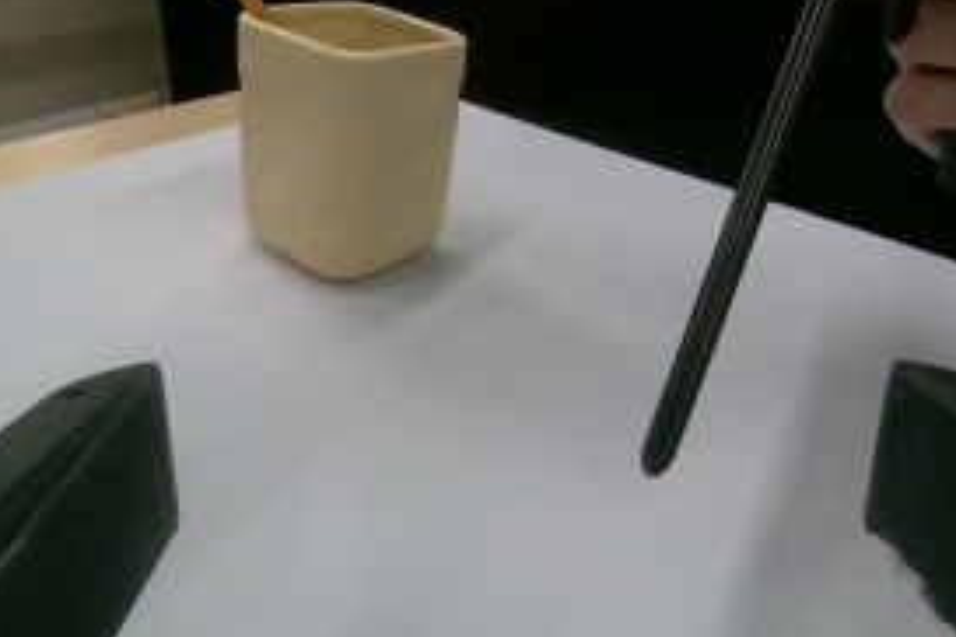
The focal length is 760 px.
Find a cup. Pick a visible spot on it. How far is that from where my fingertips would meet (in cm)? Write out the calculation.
Where the fingertips would meet: at (510, 394), depth: about 11.4 cm
Cup: at (348, 71), depth: about 30.2 cm
Forward = object depth - fingertip depth = 30.2 - 11.4 = 18.8 cm
Right of the fingertips: about -4.8 cm
Down from the fingertips: about -11.6 cm
Total distance = sqrt(forward^2 + right^2 + down^2) = sqrt(18.8^2 + (-4.8)^2 + (-11.6)^2) = 22.6 cm
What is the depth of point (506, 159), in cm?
53.2
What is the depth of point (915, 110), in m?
0.23
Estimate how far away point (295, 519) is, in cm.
24.3
